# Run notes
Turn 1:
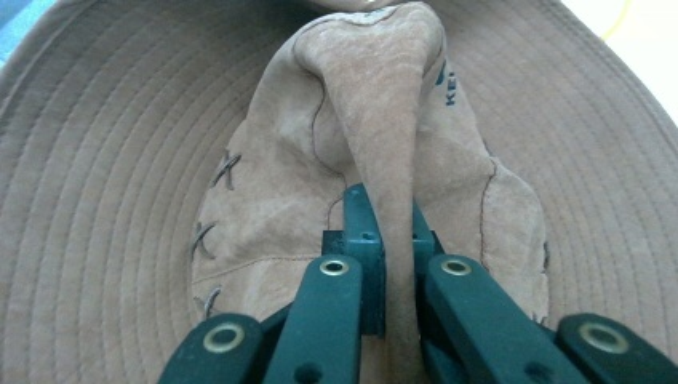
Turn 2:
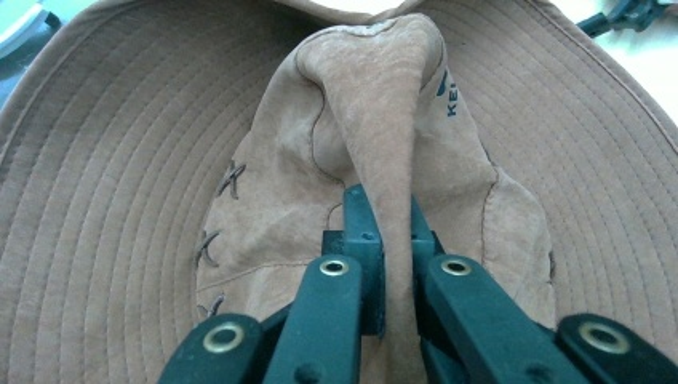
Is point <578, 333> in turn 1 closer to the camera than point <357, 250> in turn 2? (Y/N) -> Y
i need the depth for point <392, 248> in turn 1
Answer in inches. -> 3.3 inches
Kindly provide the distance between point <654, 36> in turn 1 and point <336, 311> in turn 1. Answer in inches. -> 13.7 inches
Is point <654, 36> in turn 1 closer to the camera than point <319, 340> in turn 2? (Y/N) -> N
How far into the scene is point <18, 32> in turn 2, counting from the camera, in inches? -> 55.8 inches
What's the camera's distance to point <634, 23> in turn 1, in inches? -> 10.6 inches
